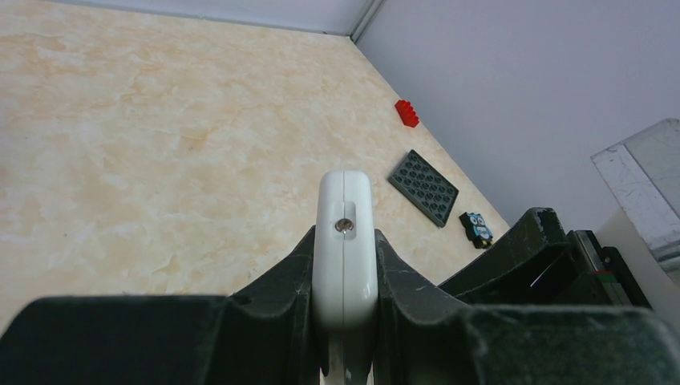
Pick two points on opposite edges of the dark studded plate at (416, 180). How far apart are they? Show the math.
Real span ≈ 13.0 cm
Edge pixels: (399, 164), (451, 210)
Span in the image = √((451 − 399)² + (210 − 164)²) = 69 px
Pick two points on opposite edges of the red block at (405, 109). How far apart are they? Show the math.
Real span ≈ 7.3 cm
Edge pixels: (400, 99), (414, 127)
Span in the image = √((414 − 400)² + (127 − 99)²) = 31 px
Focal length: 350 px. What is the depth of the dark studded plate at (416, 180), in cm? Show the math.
Distance from the camera = focal length × real span / span in the image = 350 × 13.0 / 69 = 65.9 cm
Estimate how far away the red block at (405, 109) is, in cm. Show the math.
Distance from the camera = focal length × real span / span in the image = 350 × 7.3 / 31 = 82.4 cm
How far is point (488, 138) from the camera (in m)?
0.790
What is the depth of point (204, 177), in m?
0.413
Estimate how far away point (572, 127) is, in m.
0.681
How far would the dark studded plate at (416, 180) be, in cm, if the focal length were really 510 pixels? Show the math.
Distance from the camera = focal length × real span / span in the image = 510 × 13.0 / 69 = 96.1 cm
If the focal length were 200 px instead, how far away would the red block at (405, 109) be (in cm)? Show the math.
Distance from the camera = focal length × real span / span in the image = 200 × 7.3 / 31 = 47.1 cm
